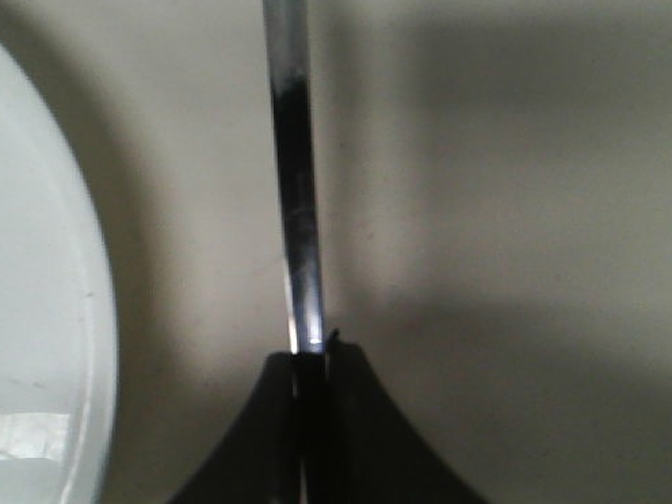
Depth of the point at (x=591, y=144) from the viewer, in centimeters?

The camera is 14.0 centimeters from the point at (x=591, y=144).

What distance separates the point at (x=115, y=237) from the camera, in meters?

Roughly 0.143 meters.

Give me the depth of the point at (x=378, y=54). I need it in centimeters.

14.3 centimeters from the camera.

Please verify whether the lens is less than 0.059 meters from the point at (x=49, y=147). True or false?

false

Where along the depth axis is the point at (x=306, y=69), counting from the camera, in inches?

The depth is 4.4 inches.

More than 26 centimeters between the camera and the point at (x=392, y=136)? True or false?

false

